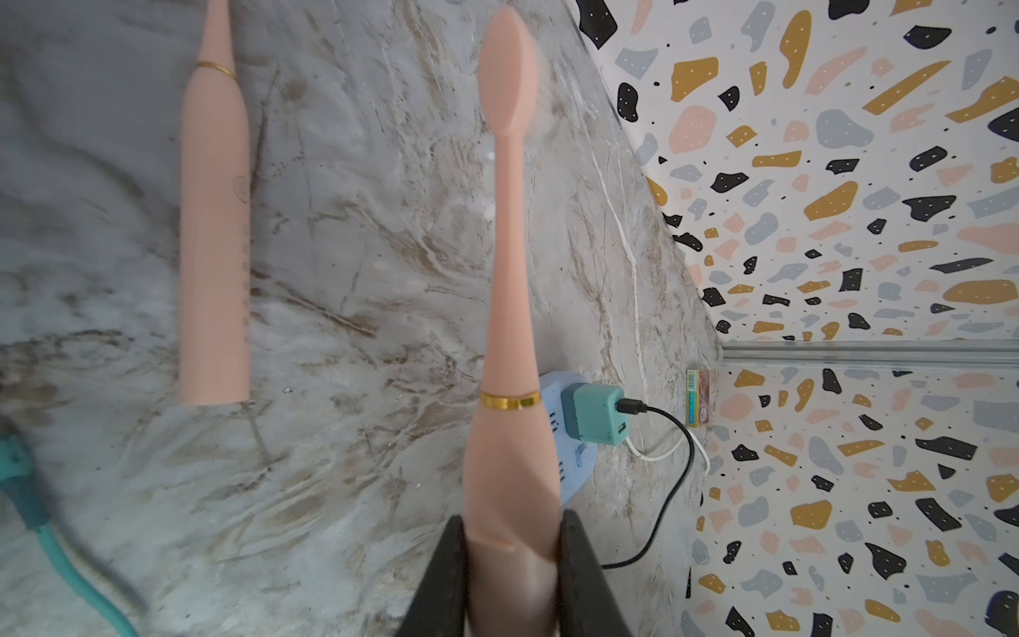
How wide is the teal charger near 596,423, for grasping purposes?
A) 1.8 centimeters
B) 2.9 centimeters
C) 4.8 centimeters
C)
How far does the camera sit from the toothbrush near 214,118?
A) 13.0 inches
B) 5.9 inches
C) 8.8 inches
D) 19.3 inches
B)
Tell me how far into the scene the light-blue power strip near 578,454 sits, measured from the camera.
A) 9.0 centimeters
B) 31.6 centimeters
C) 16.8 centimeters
B)
